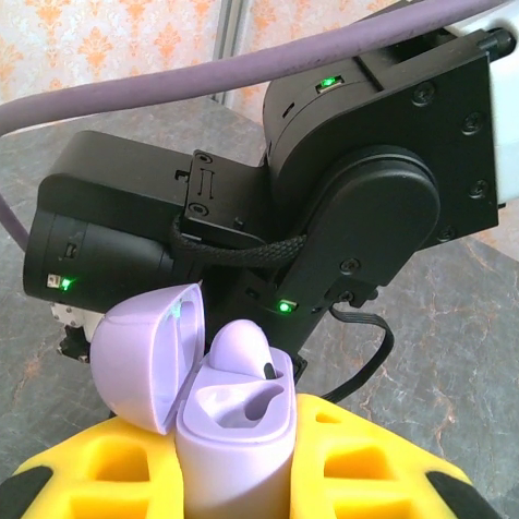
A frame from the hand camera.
Operator: If a spotlight sweeping sideways lit the lid first and then the seated lilac earbud located at column 240, row 349, which way was it moving, left or right?
Robot: right
Operator: If someone looks at this photo as it is, which side, right or left, should they search for the lid?
Robot: left
